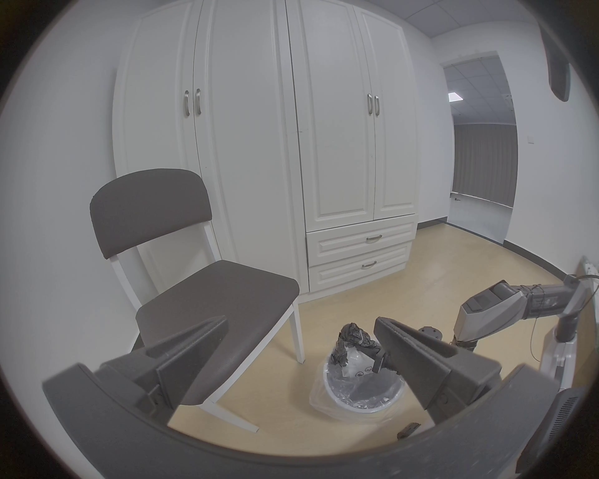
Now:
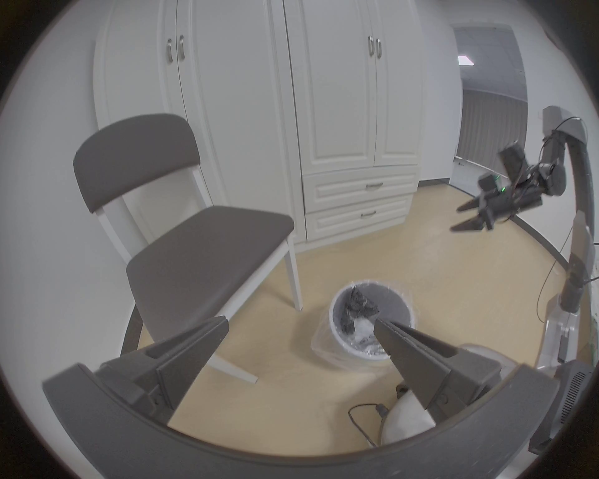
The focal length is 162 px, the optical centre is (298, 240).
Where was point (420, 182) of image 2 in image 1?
[419, 226]
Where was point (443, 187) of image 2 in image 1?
[441, 227]
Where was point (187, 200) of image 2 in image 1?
[197, 251]
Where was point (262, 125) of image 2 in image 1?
[270, 186]
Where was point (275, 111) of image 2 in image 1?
[282, 173]
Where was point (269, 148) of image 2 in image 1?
[276, 207]
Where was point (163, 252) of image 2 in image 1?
[174, 306]
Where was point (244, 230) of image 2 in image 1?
[252, 294]
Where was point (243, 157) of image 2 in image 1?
[251, 214]
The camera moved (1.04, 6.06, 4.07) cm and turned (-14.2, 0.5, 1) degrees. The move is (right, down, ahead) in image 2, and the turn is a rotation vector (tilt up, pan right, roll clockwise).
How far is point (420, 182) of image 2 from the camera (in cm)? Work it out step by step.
In image 1: (419, 226)
Lens distortion: too large to triangulate
Depth ≈ 164.9 cm
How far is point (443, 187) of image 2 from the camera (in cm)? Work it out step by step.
In image 1: (441, 227)
Lens distortion: too large to triangulate
Depth ≈ 170.2 cm
